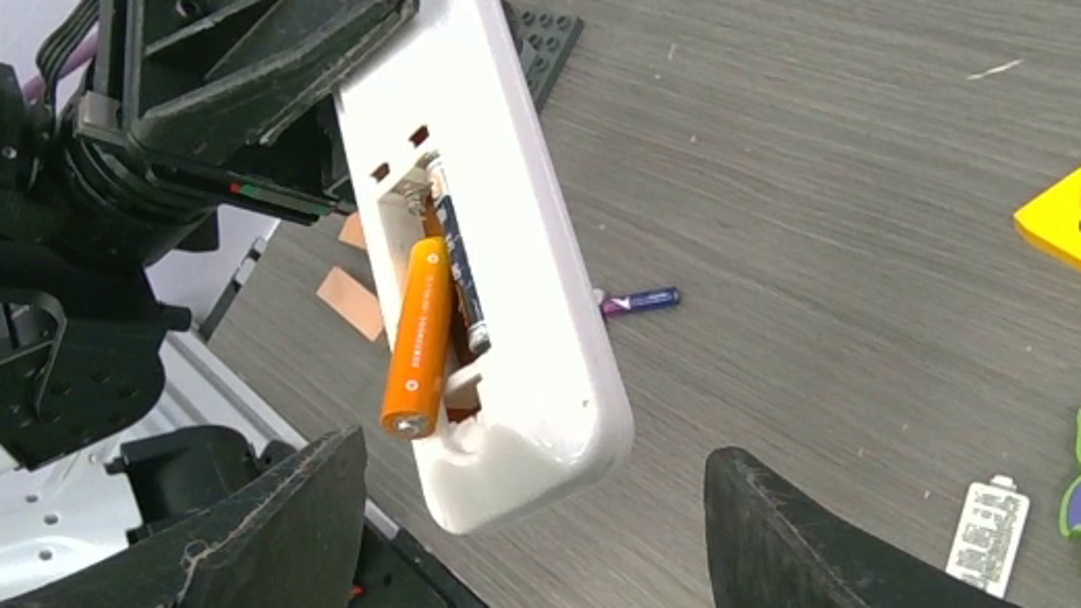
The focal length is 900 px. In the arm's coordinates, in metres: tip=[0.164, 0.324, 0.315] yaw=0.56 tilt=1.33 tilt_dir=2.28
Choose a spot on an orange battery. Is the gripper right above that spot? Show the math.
Orange battery: at (424, 322)
Spot straight below the gripper: (561, 477)
Gap right in the picture ≈ -0.026 m
Gap up in the picture ≈ 0.033 m
Picture right, in the arm's axes = (cos(yaw), sin(yaw)) = (cos(0.56), sin(0.56)) = (0.847, 0.531)
Picture up, in the arm's axes = (-sin(yaw), cos(yaw)) = (-0.531, 0.847)
Move = gap right × picture right + gap up × picture up = -0.026 × (0.847, 0.531) + 0.033 × (-0.531, 0.847) = (-0.040, 0.014) m
New position = tip + move = (0.164, 0.324) + (-0.040, 0.014) = (0.124, 0.338) m
Length of the move = √((-0.040)² + 0.014²) = 0.042 m
Lined up (within 0.02 m)? 0.042 ≥ 0.02, so no
